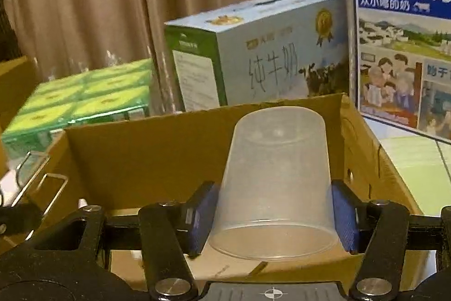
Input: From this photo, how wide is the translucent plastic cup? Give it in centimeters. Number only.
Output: 4.2
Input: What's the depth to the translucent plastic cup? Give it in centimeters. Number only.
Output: 11.5
